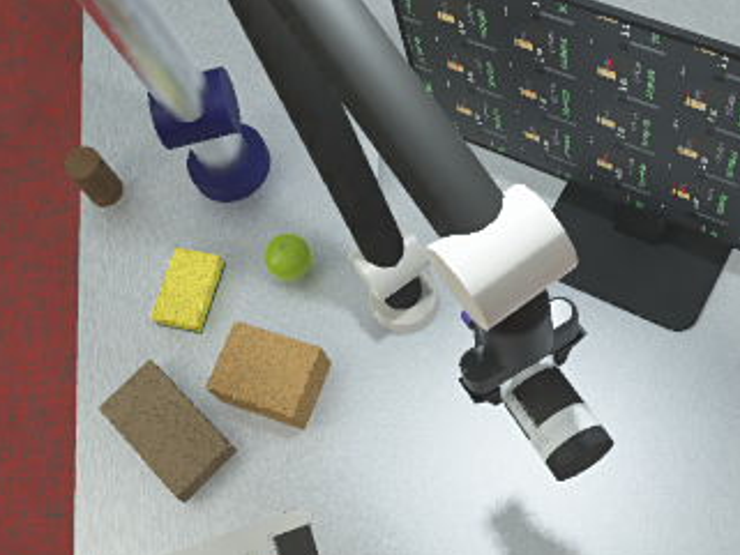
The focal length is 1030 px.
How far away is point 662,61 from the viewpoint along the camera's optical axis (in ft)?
3.054

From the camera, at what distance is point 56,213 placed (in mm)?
2437

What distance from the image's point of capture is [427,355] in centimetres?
129.9

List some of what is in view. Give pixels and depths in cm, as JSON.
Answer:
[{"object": "box", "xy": [268, 374], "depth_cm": 126.3}, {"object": "sponge", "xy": [187, 291], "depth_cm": 136.9}, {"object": "monitor", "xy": [678, 139], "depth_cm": 103.0}, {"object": "cylinder", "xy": [93, 176], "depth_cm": 141.1}]

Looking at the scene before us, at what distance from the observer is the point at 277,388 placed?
1254 mm

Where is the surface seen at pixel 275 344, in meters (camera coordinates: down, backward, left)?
(0.082, -1.277, 0.117)

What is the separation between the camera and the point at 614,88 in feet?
3.315

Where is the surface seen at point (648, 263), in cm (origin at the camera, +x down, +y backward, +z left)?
(-1.8, -128.3, -34.3)

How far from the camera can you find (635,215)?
4.083ft

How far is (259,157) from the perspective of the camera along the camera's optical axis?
4.671ft

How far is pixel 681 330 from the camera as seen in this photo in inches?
49.07
